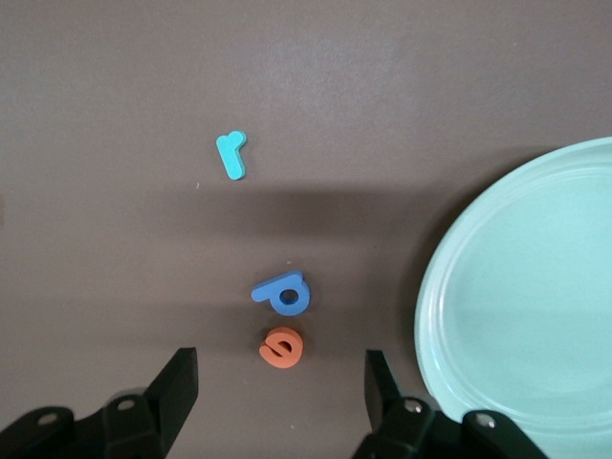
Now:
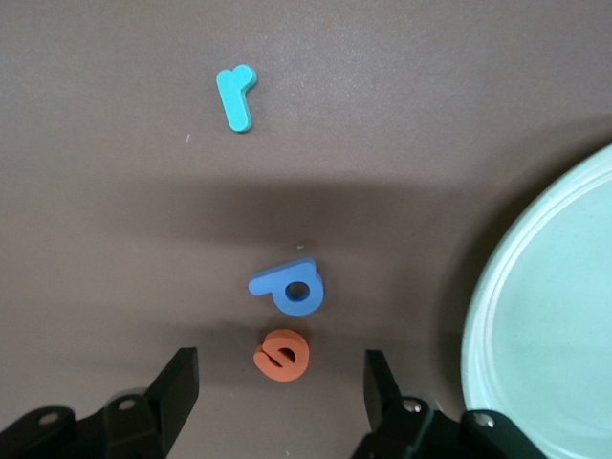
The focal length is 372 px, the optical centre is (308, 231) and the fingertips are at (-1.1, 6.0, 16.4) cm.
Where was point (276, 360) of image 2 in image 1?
[277, 351]
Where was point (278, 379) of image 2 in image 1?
[280, 366]
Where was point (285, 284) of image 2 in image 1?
[279, 292]
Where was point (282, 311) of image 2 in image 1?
[278, 312]
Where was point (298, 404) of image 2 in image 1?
[298, 386]
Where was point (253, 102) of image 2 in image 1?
[245, 157]
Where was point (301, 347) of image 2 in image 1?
[296, 340]
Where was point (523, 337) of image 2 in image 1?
[469, 320]
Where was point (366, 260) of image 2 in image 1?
[341, 269]
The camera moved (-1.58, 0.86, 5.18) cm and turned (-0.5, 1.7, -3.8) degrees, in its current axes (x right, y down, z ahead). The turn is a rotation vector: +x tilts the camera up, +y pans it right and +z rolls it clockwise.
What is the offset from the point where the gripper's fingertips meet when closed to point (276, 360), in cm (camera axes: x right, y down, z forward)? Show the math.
In image 1: (277, 351)
Lens distortion: small
Corrected for the turn = (277, 351) rotated by (0.5, -1.7, 3.8) degrees = (258, 345)
Shift in x = 258 - 276 = -18 px
Pixels from centre = 258 - 308 = -50 px
Depth = (focal length × move right - pixels from centre × move ahead) / shift = (372 × (-1.58) - (-50) × 5.18) / (-18) = (-587.76 - (-259)) / (-18) = -328.76 / (-18) = 18.3 cm
Right of the camera = (x - centre x) × depth / focal length = (276 - 308) × 18.3 / 372 = -1.6 cm
Down from the camera = (y - centre y) × depth / focal length = (360 - 231) × 18.3 / 372 = 6.3 cm
From the fingertips = (right, down, depth) - fingertips = (-1.6, 6.3, 18.3) - (-1.1, 6.0, 16.4) = (-0.5, 0.3, 1.9) cm
Between the fingers? no
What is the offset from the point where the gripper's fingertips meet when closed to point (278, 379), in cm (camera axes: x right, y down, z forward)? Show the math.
In image 1: (280, 366)
Lens distortion: small
Corrected for the turn = (280, 366) rotated by (0.5, -1.7, 3.8) degrees = (260, 360)
Shift in y = 360 - 379 = -19 px
Pixels from centre = 360 - 231 = 129 px
Depth = (focal length × move down - pixels from centre × move ahead) / shift = (372 × 0.86 - 129 × 5.18) / (-19) = (319.92 - 668.22) / (-19) = -348.3 / (-19) = 18.3 cm
Right of the camera = (x - centre x) × depth / focal length = (278 - 308) × 18.3 / 372 = -1.5 cm
Down from the camera = (y - centre y) × depth / focal length = (379 - 231) × 18.3 / 372 = 7.3 cm
From the fingertips = (right, down, depth) - fingertips = (-1.5, 7.3, 18.3) - (-1.1, 6.0, 16.4) = (-0.4, 1.3, 1.9) cm
Between the fingers? no
